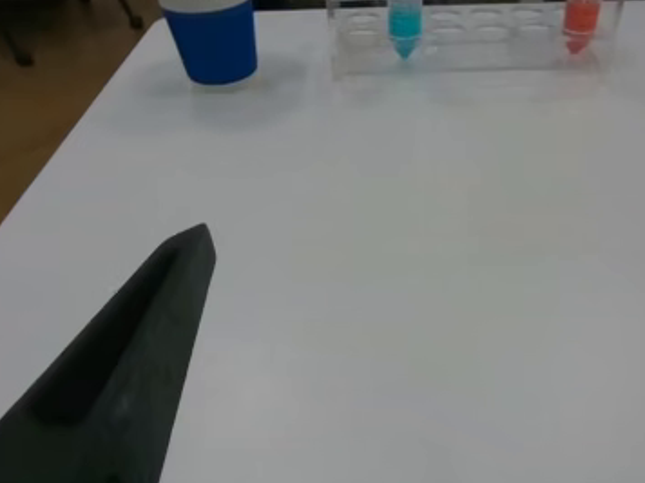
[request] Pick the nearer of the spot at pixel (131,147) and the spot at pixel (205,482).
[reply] the spot at pixel (205,482)
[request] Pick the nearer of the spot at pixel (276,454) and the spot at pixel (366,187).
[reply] the spot at pixel (276,454)
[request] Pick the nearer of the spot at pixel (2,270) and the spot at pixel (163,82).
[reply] the spot at pixel (2,270)
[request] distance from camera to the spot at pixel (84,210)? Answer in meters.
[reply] 0.394 metres
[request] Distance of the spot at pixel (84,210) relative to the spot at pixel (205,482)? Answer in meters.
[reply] 0.217 metres
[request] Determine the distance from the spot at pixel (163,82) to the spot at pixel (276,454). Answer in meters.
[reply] 0.376 metres
